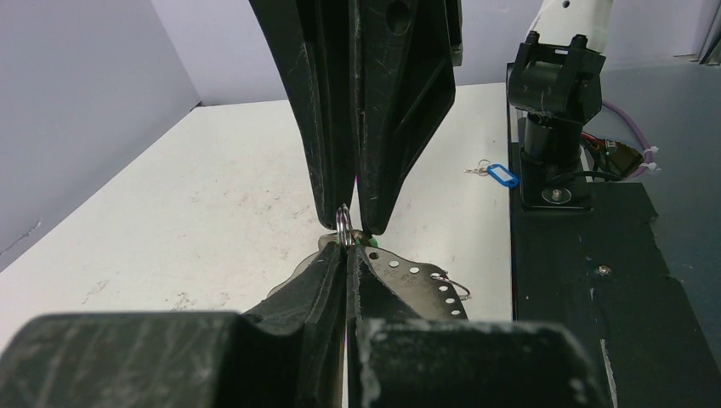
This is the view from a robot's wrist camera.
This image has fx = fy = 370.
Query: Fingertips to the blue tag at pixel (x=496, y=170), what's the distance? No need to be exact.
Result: Roughly 15 in
